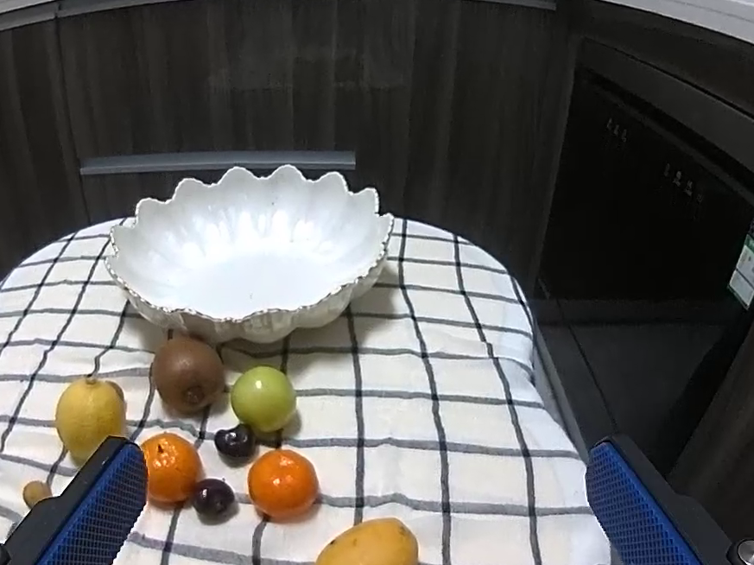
Can the camera see the kiwi right now? Format: JSON -> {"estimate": true}
Give a pixel on a green apple, and its distance along the optical axis in centimetres. Format: JSON -> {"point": [263, 398], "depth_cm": 36.7}
